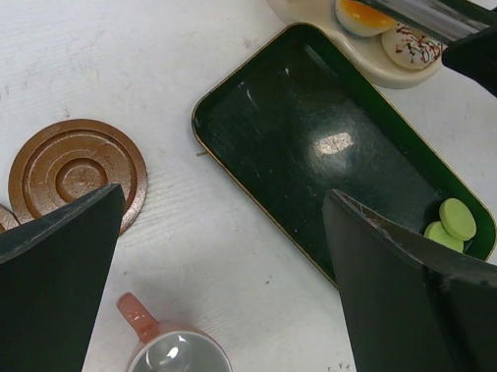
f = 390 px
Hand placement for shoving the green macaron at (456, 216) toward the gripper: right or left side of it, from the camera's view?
right
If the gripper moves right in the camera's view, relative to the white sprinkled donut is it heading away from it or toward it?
toward it
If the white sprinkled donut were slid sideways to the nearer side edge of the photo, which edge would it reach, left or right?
right
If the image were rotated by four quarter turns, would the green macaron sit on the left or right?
right
